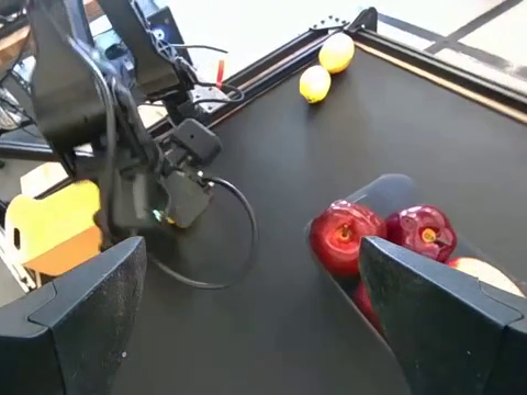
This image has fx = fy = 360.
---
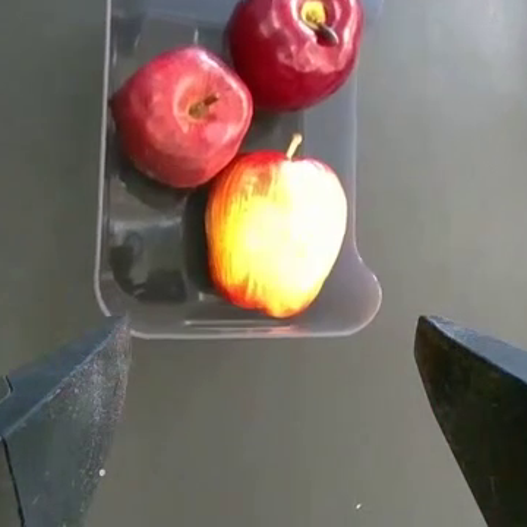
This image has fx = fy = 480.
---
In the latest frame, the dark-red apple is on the left.
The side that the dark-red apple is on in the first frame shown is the right.
